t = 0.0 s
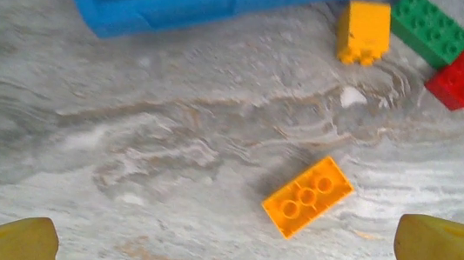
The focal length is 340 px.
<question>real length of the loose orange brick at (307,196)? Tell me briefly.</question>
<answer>6.4 centimeters end to end.</answer>
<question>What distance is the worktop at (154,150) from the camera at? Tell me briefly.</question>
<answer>28.5 centimeters, roughly.</answer>
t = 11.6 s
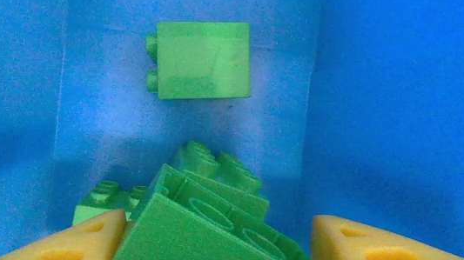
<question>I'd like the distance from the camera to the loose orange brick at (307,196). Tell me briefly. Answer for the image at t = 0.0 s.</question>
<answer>Maybe 25.9 centimeters.</answer>
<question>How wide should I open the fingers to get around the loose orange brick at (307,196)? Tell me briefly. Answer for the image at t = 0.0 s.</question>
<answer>roughly 3.3 centimeters</answer>
